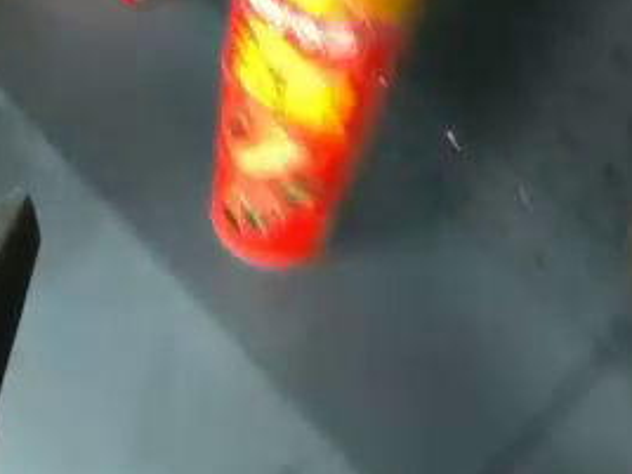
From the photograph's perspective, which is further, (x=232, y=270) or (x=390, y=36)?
(x=232, y=270)

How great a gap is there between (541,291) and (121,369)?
0.759 ft

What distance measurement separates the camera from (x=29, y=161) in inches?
16.62

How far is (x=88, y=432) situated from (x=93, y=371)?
30 millimetres

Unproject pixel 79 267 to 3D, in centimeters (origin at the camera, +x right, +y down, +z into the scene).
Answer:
(-12.2, 1.6, 39.3)

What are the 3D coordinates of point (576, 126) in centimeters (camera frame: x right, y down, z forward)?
(12.2, -5.2, 36.8)

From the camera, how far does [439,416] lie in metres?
0.39

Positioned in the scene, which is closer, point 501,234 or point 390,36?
point 390,36

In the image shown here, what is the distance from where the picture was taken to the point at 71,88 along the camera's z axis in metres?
0.46

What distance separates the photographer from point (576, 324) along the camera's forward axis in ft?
1.39

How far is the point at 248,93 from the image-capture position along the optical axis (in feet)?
1.09

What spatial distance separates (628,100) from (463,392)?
162mm

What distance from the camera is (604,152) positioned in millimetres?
364

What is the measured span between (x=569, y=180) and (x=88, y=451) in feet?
0.86

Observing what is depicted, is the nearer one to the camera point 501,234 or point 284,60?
point 284,60

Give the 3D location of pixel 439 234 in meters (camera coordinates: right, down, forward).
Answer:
(0.071, -0.001, 0.449)

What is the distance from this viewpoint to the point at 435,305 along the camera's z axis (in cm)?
42.3

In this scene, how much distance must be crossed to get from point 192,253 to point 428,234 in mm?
136

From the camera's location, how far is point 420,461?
0.37m

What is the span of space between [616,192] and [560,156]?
32 mm

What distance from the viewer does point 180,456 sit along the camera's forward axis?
35.0cm
